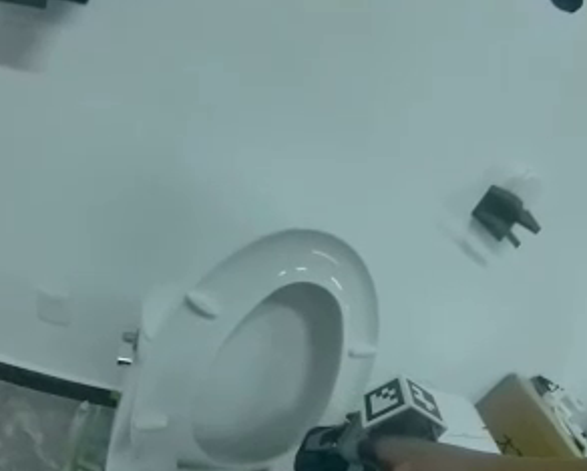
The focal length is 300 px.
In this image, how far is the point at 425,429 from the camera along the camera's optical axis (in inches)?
11.08

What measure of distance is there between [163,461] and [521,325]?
132.8 cm

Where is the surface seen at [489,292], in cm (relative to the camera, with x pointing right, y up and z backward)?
(66.4, -15.9, -92.7)

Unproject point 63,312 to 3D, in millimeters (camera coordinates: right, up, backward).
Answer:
(-586, -162, -644)

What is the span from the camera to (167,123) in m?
0.577

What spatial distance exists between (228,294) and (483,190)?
748 mm

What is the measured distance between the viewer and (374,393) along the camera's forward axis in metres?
0.337

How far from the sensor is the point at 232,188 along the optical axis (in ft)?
2.126

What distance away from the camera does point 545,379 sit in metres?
1.286

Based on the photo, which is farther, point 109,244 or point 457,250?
point 457,250

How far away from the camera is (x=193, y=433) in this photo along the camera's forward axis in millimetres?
393

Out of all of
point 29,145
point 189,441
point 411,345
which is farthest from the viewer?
point 411,345

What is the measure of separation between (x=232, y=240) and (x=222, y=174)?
147 millimetres

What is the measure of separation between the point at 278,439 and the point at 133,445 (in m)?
0.256

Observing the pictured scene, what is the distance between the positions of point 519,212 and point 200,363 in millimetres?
840

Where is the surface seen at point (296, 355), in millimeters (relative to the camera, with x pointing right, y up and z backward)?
(6, -182, -441)

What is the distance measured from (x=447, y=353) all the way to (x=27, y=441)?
141.1cm

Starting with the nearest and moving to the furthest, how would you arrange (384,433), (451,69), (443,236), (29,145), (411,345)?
1. (384,433)
2. (29,145)
3. (451,69)
4. (443,236)
5. (411,345)

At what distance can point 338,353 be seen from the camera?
43.2 cm

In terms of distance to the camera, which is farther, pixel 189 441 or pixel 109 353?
pixel 109 353

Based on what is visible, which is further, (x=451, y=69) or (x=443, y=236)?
(x=443, y=236)

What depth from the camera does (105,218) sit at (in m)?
0.603

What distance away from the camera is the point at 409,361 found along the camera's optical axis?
97.6 cm
